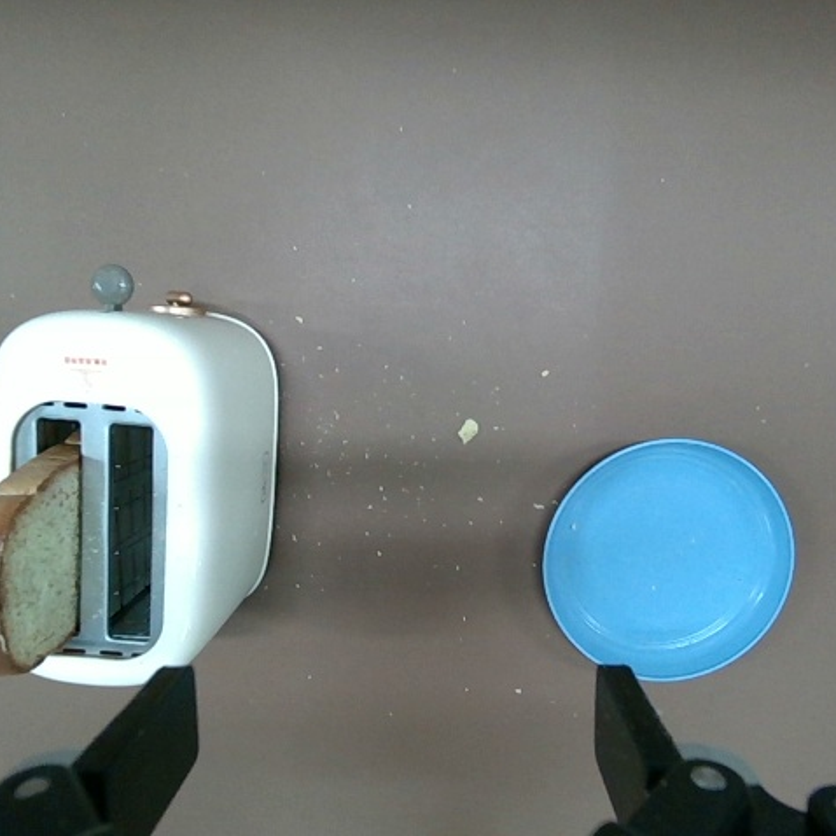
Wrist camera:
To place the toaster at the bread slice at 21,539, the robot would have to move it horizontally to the left in the image.
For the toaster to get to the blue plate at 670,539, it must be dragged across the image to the right.
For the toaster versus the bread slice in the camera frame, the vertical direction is up.
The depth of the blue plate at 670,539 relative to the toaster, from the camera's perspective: farther.
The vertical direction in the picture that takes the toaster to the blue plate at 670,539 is down.
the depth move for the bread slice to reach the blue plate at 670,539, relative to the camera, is farther
